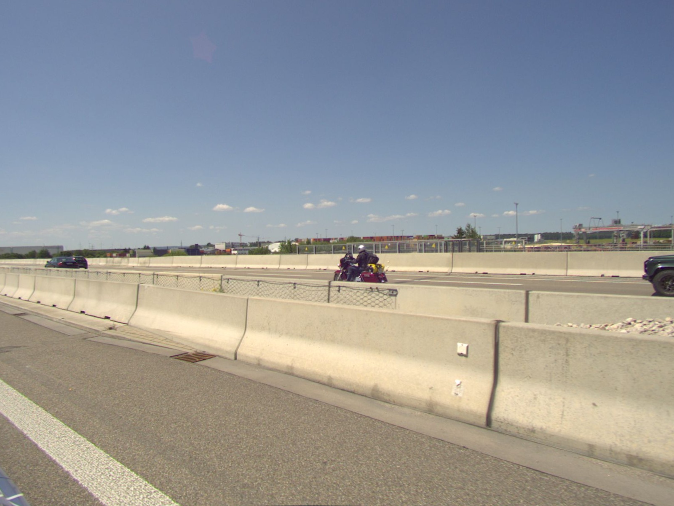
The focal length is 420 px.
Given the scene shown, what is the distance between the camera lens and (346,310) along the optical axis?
25.2 feet

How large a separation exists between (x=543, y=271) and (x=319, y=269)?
1557 centimetres

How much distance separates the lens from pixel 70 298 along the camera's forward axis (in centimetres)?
1045

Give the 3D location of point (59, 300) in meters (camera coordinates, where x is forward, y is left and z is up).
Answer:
(10.96, 7.50, -1.24)

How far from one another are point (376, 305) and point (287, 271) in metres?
27.6

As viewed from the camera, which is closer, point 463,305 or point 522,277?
point 463,305

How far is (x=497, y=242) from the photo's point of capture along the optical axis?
46.5m

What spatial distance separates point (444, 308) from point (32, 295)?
12.6 meters

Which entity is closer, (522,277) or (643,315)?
(643,315)

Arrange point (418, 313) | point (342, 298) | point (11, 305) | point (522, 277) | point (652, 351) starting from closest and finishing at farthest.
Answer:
1. point (652, 351)
2. point (418, 313)
3. point (342, 298)
4. point (11, 305)
5. point (522, 277)

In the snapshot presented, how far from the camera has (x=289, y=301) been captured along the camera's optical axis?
8614 mm

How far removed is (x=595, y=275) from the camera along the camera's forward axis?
68.4 ft

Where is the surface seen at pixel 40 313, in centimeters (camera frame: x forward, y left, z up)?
(1034, 759, -151)

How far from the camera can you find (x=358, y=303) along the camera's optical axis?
7.53 meters

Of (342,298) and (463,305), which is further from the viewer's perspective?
(342,298)

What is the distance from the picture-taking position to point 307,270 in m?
33.0

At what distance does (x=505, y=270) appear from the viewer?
77.3 feet

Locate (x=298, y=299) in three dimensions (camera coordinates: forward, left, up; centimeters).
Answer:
(847, 77, -91)

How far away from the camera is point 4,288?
1498cm

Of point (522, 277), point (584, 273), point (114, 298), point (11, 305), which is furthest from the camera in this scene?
point (522, 277)

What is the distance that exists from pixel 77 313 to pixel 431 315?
27.2 ft

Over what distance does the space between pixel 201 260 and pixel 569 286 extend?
34.5 m

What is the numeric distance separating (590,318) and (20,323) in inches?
446
